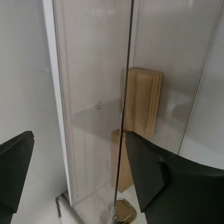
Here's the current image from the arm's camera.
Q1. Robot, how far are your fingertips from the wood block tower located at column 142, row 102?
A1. I estimate 63 millimeters.

